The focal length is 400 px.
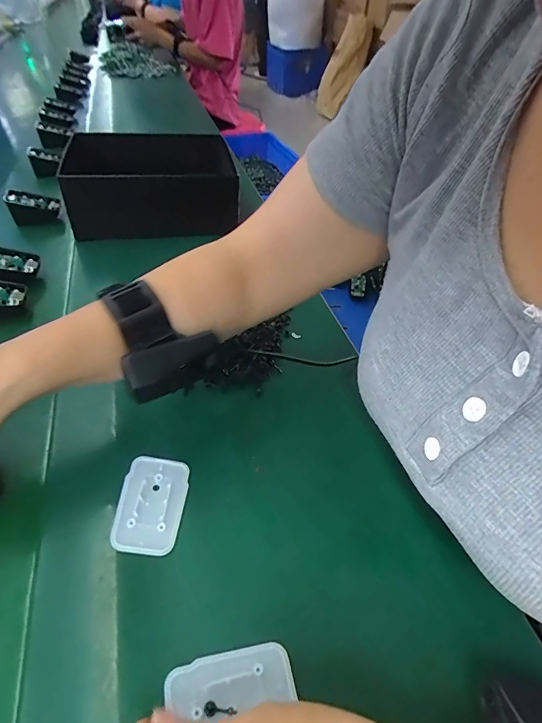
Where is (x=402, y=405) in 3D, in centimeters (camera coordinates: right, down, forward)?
(7.5, 2.5, 22.7)

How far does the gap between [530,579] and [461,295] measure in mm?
130

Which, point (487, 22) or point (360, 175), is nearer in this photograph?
point (487, 22)

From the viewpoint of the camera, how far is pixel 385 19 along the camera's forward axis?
204.1 cm

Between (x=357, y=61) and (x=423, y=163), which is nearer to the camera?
(x=423, y=163)

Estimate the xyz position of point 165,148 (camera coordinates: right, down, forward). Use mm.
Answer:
(-161, -323, 602)

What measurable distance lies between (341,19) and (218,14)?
1.46m

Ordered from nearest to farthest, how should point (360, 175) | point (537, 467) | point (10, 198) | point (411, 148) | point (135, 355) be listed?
point (537, 467) < point (411, 148) < point (360, 175) < point (135, 355) < point (10, 198)

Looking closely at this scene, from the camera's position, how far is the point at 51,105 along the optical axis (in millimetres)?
796

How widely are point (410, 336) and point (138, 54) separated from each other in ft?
4.58

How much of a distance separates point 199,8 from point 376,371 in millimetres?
1402

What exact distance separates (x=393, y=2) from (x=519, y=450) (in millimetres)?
2642

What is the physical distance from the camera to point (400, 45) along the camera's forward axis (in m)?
0.21

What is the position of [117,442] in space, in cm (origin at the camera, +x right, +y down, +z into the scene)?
(-13.6, 7.1, 35.1)

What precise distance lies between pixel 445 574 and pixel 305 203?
0.919 feet

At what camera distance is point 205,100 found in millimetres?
1320

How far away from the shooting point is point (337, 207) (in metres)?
0.26

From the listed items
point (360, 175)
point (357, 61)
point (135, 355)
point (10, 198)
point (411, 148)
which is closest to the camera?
point (411, 148)

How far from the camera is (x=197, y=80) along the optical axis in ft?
4.17

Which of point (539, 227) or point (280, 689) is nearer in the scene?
point (539, 227)

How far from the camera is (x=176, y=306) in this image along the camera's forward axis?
298 mm

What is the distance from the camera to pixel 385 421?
0.24 metres

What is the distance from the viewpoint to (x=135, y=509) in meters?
0.28
